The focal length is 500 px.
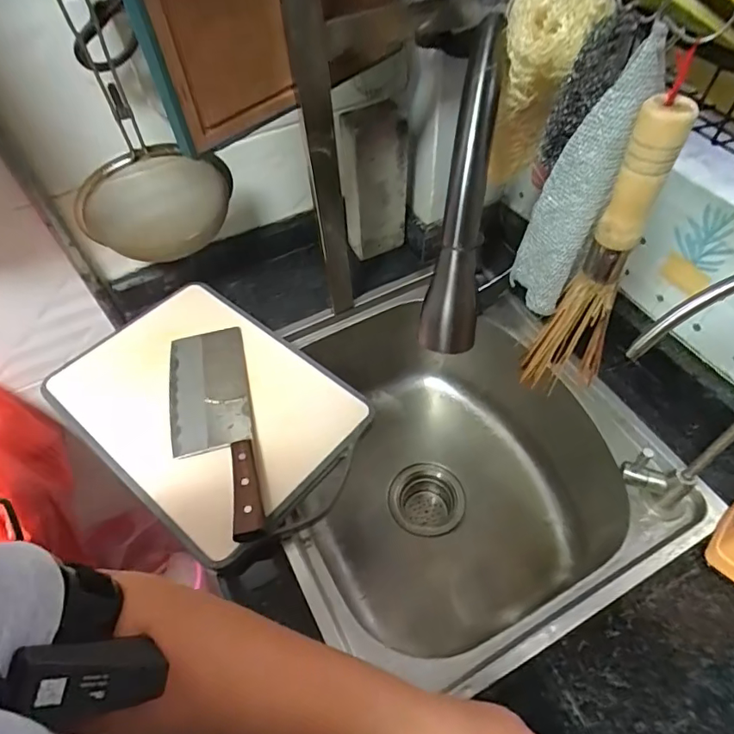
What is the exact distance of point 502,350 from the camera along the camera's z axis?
0.84 meters

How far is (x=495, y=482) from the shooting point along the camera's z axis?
753mm

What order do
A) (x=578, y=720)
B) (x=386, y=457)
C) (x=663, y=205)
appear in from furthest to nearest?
1. (x=386, y=457)
2. (x=663, y=205)
3. (x=578, y=720)

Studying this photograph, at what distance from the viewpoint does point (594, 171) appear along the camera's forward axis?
0.33m

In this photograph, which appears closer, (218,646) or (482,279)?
(218,646)

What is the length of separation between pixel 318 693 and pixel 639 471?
1.217 ft

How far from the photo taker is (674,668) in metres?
0.42

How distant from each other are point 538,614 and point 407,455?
38.0 cm

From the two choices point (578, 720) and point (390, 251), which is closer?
point (578, 720)

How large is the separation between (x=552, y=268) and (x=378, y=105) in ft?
1.19

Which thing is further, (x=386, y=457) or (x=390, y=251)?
(x=386, y=457)

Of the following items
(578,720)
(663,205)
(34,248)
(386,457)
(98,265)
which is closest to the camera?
(578,720)

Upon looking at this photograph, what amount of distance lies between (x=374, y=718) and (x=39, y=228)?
57.3 centimetres

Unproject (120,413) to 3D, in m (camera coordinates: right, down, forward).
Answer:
(-0.369, 0.070, 0.755)

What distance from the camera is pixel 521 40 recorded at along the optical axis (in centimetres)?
33.5

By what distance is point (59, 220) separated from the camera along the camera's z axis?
567 mm

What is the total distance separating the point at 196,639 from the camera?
0.30 metres

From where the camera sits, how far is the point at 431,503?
0.78m

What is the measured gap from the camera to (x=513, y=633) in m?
0.46

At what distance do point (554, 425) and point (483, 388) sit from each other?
17.0cm

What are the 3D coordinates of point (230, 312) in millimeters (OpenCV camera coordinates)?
(-177, -71, 656)

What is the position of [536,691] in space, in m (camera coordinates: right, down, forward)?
(0.140, 0.267, 0.416)

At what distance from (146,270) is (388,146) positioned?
0.35 metres
